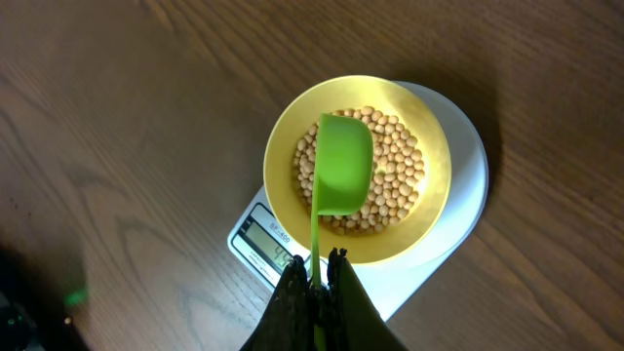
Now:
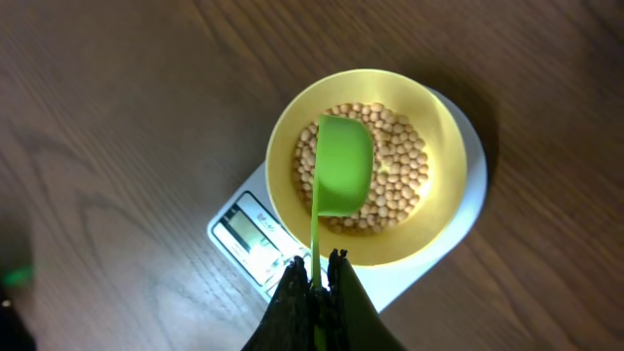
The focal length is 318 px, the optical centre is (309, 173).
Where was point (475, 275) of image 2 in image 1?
[492, 269]
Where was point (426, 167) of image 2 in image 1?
[421, 163]
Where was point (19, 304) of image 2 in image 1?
[78, 321]
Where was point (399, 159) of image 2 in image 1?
[393, 158]
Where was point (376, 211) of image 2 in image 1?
[377, 210]
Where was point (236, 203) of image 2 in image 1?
[250, 215]
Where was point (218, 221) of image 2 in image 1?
[236, 233]
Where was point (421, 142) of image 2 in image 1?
[414, 140]
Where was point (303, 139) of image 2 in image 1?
[300, 149]
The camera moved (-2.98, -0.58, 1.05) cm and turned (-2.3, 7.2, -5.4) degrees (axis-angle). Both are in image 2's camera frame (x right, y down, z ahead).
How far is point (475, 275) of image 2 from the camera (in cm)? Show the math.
Match in image 1: (492, 269)
Lens distortion: small
Without the rotation = (492, 269) rotated by (2.3, -7.2, 5.4) degrees = (432, 264)
Disparity in x = 432 - 475 = -43 px
Pixels from centre = 432 - 309 = 123 px
Depth = (focal length · move right - pixels from centre · move ahead) / disparity = (318 · (-2.98) - 123 · 1.05) / (-43) = (-947.64 - 129.15) / (-43) = -1076.79 / (-43) = 25.0 cm
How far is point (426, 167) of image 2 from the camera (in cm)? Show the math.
Match in image 1: (421, 163)
Lens distortion: small
Without the rotation = (421, 163) rotated by (2.3, -7.2, 5.4) degrees = (379, 159)
Disparity in x = 379 - 426 = -47 px
Pixels from centre = 379 - 309 = 70 px
Depth = (focal length · move right - pixels from centre · move ahead) / disparity = (318 · (-2.98) - 70 · 1.05) / (-47) = (-947.64 - 73.5) / (-47) = -1021.14 / (-47) = 21.7 cm
